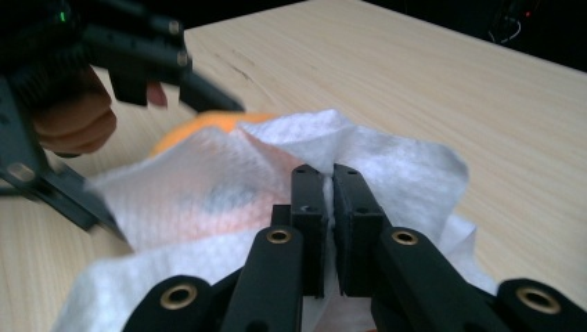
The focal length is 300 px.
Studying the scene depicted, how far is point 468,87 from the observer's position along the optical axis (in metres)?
0.346

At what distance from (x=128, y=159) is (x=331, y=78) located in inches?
9.42

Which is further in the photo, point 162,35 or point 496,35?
point 496,35

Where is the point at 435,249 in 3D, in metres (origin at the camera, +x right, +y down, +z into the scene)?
(0.030, 0.018, 0.063)

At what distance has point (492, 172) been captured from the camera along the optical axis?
24.7cm

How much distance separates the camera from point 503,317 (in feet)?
0.171

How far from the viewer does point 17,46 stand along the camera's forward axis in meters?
0.124

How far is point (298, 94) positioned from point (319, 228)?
0.281 metres

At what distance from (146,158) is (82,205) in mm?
158

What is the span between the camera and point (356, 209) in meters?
0.074

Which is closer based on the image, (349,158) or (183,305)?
(183,305)

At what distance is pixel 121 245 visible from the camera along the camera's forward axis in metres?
0.202

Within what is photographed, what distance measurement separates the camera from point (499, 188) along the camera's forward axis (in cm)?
23.4

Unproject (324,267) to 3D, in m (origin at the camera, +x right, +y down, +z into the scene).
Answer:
(0.008, 0.026, 0.076)

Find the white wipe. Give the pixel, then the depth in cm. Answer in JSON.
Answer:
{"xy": [388, 166], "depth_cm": 11.8}

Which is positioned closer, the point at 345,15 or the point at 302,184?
the point at 302,184

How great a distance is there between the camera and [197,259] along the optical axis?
0.341ft

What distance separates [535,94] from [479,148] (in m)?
0.138
